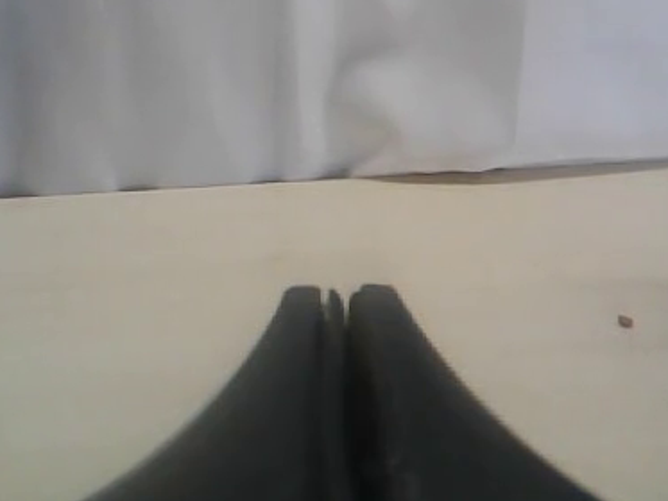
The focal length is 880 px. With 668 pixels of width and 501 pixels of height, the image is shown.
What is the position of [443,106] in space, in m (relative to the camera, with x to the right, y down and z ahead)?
(0.086, -0.113, 0.685)

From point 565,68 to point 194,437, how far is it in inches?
25.34

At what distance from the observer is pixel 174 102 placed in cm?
68.8

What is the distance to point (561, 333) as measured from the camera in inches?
20.83

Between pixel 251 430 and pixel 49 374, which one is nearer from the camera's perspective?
pixel 251 430

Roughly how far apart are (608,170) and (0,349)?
478 mm

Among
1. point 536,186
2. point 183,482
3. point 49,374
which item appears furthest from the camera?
point 536,186

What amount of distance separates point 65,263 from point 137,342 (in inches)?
4.79

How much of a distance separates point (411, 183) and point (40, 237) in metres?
0.29

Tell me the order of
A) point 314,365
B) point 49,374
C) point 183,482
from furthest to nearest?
1. point 49,374
2. point 314,365
3. point 183,482

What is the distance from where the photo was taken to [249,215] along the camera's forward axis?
679 mm

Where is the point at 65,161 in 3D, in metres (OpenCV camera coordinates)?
(-0.217, -0.072, 0.714)

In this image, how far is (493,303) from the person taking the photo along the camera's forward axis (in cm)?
55.8

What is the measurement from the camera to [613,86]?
26.93 inches

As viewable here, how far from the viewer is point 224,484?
0.07 meters

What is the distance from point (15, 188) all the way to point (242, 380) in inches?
27.07

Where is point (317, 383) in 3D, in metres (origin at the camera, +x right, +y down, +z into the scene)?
(-0.002, 0.013, 0.090)

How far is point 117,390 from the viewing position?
499mm

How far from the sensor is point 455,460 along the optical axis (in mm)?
76

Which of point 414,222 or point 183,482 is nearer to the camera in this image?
point 183,482

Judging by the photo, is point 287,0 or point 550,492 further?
point 287,0

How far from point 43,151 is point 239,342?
0.929ft

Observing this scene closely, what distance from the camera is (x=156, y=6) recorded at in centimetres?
64.7
